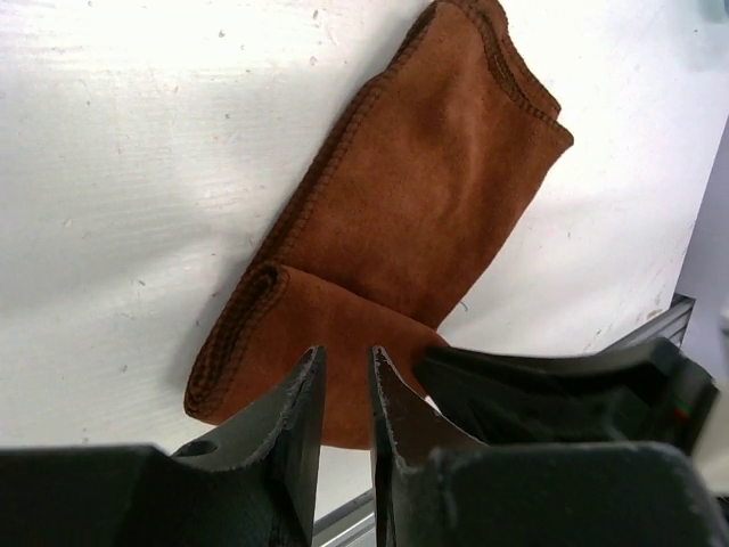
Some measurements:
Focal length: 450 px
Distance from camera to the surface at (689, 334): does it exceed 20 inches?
Yep.
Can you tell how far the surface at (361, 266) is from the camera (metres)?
0.238 metres.
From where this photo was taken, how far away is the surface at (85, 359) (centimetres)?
18.2 centimetres.
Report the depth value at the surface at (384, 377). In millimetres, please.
112 millimetres.
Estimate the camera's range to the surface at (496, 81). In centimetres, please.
25.1 centimetres.
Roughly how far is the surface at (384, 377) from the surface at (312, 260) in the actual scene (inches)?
4.7 inches.
